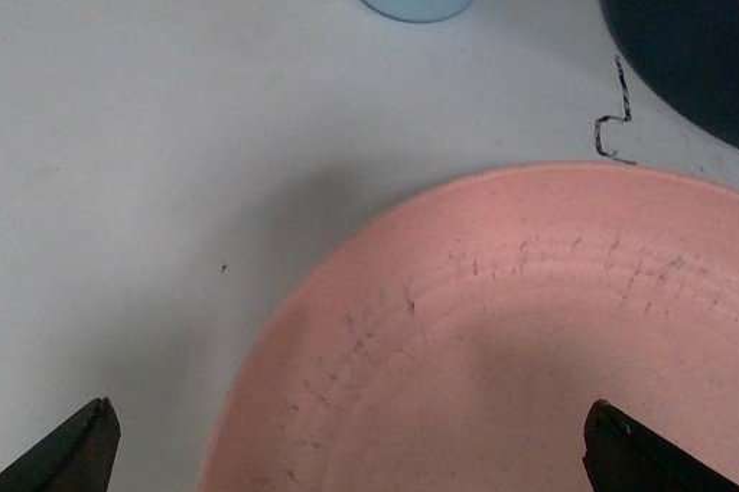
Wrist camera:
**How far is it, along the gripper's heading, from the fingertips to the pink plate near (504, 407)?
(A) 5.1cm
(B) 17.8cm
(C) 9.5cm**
(A)

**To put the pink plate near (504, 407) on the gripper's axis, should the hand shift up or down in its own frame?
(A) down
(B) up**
(A)

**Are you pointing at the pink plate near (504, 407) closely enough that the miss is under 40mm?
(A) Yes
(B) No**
(B)

